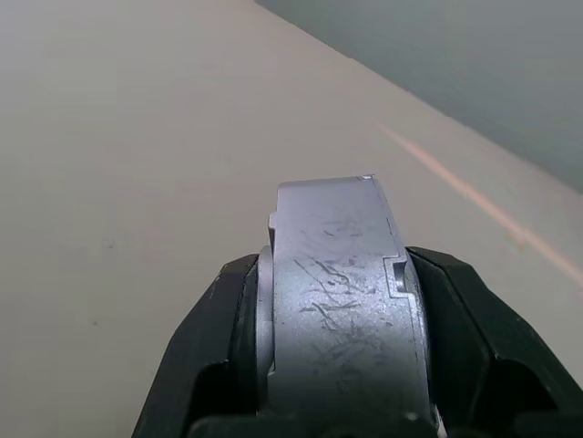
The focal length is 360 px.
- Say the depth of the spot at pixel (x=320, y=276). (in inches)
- Maybe 3.0in.
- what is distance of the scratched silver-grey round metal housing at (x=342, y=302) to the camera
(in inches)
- Roughly 2.8in from the viewpoint.
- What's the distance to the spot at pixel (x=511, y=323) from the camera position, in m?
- Approximately 0.064m.
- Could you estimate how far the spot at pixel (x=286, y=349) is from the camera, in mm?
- I'd estimate 68mm.
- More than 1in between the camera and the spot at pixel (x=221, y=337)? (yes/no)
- Yes
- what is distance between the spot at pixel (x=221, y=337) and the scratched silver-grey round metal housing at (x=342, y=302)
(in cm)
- My estimate is 2.5cm.
